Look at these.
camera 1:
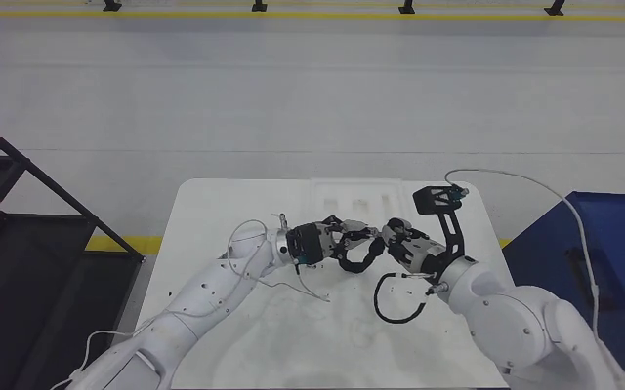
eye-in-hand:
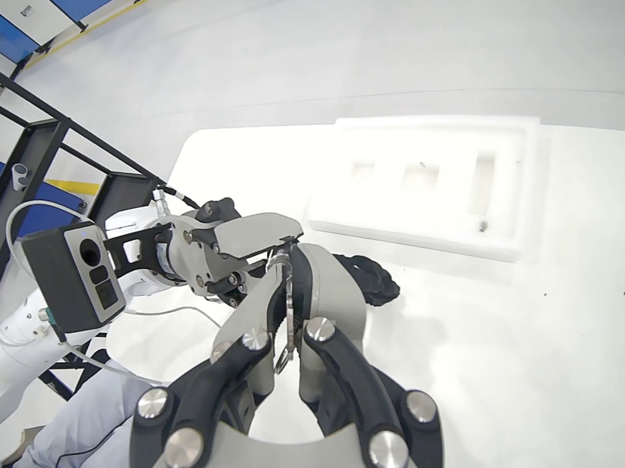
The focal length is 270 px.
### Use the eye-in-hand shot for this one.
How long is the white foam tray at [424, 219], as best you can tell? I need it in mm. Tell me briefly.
About 300 mm.

